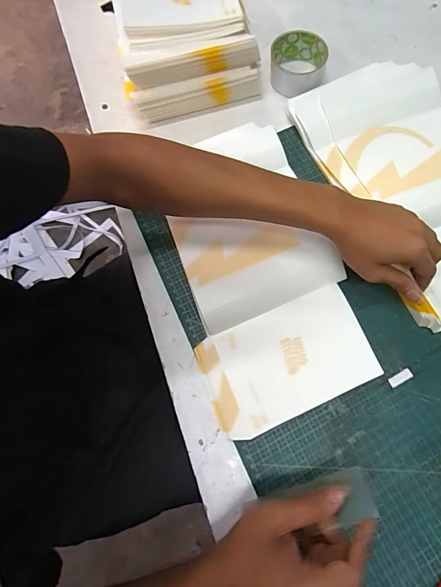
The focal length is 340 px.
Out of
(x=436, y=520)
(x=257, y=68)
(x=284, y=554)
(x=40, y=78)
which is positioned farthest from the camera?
(x=40, y=78)

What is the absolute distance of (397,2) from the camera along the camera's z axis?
499 millimetres

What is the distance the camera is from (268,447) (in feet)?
1.228

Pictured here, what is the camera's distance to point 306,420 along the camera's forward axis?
0.373m

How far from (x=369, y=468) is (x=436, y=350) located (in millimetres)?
148

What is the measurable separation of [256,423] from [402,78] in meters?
0.492

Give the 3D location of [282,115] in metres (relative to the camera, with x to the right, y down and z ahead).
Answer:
(0.093, -0.266, 0.475)

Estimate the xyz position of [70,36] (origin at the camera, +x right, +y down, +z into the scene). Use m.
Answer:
(-0.248, -0.432, 0.564)

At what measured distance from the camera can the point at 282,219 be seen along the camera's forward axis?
34.6cm

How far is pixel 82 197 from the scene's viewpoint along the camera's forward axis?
1.160 ft

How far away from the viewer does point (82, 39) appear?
55.4 cm

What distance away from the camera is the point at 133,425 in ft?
1.580

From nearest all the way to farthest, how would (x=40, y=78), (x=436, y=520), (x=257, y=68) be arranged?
(x=436, y=520) → (x=257, y=68) → (x=40, y=78)

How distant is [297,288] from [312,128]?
0.234 metres

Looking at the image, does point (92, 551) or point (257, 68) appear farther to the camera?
point (92, 551)

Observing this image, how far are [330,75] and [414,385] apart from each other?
18.21 inches

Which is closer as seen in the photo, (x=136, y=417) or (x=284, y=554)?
(x=284, y=554)

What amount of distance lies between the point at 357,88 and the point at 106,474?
0.603 meters

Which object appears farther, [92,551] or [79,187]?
[92,551]

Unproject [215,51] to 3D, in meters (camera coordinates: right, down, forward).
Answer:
(-0.006, -0.316, 0.418)

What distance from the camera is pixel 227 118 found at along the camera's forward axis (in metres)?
0.491

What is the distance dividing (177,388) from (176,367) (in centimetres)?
2.3

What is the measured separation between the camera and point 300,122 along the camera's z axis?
0.446m
